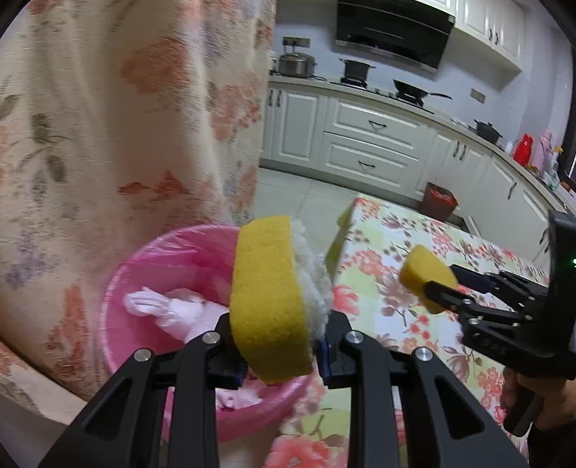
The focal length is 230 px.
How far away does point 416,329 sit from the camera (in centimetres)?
27.8

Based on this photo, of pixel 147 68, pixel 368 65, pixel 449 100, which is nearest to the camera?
pixel 147 68

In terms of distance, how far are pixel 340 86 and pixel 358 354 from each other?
1.647 metres

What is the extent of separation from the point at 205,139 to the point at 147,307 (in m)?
0.235

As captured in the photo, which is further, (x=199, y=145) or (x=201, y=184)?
(x=201, y=184)

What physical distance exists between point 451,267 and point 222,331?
0.772 ft

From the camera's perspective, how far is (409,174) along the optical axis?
1527mm

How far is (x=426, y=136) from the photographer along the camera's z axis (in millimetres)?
1316

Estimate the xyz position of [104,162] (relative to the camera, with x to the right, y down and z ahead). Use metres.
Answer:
(-0.196, -0.078, 0.182)

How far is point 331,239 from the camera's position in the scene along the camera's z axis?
133.3 cm

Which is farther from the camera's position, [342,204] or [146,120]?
[342,204]

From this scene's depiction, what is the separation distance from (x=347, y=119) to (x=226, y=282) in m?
1.498

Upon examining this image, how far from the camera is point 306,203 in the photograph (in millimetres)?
1582

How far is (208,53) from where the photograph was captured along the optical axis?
250 millimetres

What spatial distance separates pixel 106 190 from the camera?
0.196 metres

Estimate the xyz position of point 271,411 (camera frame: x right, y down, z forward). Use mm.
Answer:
(-12, 137, 140)

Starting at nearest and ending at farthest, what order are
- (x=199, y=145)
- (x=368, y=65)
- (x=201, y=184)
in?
(x=199, y=145) < (x=201, y=184) < (x=368, y=65)

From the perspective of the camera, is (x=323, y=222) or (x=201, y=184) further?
(x=323, y=222)

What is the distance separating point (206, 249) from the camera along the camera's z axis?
293 millimetres

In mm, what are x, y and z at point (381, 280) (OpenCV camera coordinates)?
(151, 73, 345)

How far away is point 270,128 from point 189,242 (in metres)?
1.606

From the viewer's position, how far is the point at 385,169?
1577mm

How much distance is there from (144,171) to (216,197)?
0.471 ft
